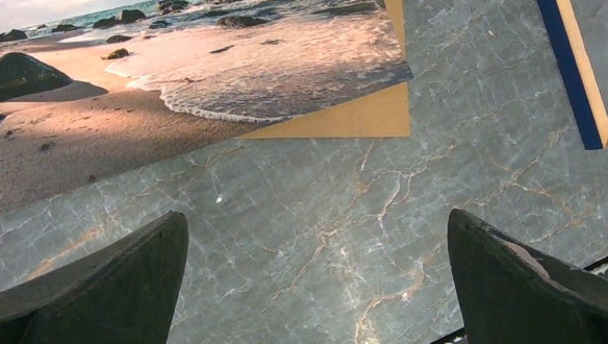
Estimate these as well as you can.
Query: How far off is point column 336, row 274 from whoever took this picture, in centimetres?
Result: 33.8 centimetres
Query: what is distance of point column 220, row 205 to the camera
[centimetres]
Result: 32.0 centimetres
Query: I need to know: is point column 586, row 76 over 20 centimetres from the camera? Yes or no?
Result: Yes
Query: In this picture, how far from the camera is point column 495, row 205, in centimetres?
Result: 37.3 centimetres
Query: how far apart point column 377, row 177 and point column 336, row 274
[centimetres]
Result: 8.0 centimetres
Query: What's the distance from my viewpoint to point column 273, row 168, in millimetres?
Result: 330 millimetres
